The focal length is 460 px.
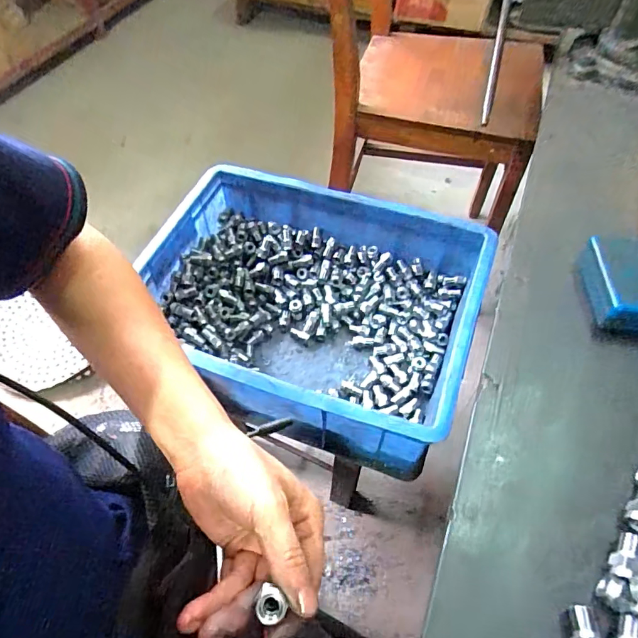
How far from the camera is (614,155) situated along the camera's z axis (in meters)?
0.567

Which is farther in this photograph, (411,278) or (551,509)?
(411,278)

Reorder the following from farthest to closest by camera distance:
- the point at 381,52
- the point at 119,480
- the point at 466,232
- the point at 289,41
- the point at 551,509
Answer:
the point at 289,41 > the point at 381,52 > the point at 466,232 > the point at 119,480 > the point at 551,509

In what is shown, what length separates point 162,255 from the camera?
1.978 feet

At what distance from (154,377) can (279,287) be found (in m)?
0.379

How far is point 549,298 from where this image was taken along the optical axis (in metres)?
0.427

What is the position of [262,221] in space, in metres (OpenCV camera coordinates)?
(-0.086, -0.143, 0.683)

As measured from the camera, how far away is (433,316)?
0.633 m

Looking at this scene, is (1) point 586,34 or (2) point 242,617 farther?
(1) point 586,34

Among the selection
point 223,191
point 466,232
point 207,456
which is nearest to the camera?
point 207,456

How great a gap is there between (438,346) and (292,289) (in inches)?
8.51

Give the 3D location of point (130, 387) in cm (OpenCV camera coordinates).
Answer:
(-12.8, 4.7, 30.5)

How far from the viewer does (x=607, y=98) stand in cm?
65.0

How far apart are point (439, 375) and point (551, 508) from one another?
291 mm

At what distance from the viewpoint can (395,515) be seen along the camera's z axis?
0.865 meters

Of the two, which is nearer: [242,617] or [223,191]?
[242,617]

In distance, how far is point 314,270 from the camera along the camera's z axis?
674 mm

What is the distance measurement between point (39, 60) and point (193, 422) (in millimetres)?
2587

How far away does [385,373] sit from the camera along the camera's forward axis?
0.609 meters

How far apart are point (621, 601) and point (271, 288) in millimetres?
510

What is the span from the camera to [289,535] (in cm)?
24.5

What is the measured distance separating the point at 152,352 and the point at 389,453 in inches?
12.29

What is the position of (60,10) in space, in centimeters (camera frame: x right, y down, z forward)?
(-113.4, -134.5, 203.0)
